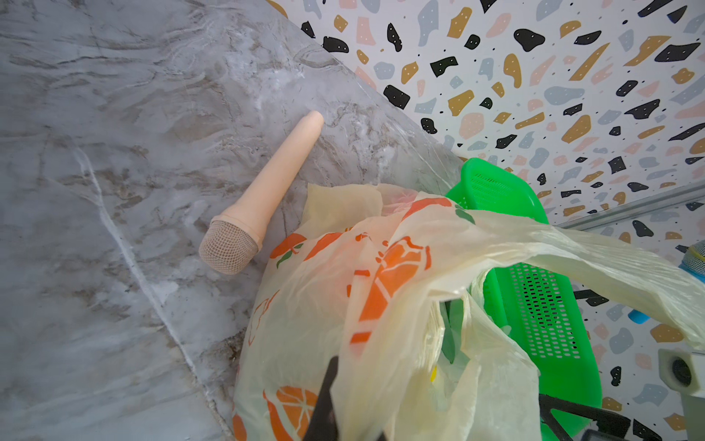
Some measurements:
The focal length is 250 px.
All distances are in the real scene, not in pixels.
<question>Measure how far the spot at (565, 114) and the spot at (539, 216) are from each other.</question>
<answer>7.7 inches.</answer>
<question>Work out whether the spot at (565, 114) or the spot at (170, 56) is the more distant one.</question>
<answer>The spot at (565, 114).</answer>
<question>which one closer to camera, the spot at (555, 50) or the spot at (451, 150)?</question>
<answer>The spot at (555, 50).</answer>
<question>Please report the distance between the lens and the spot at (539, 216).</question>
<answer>19.4 inches.</answer>
